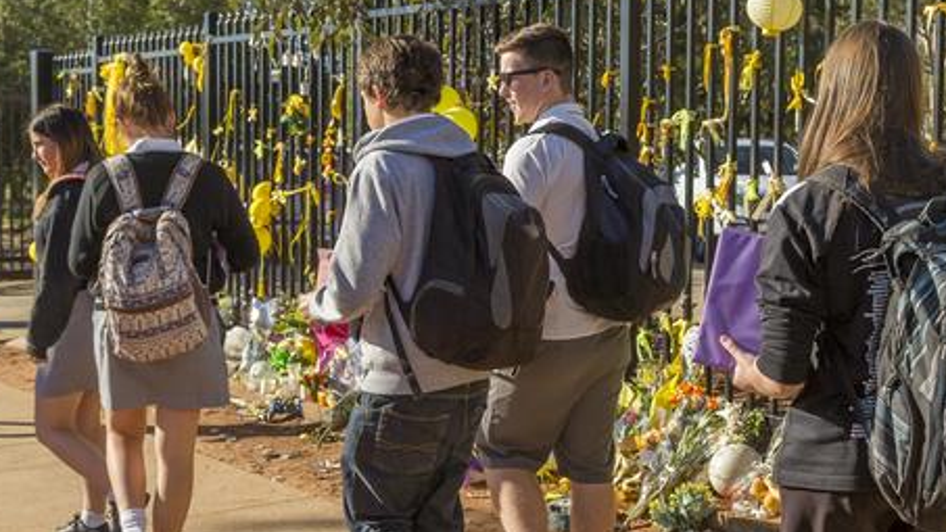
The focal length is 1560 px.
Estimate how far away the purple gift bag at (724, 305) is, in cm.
384.4
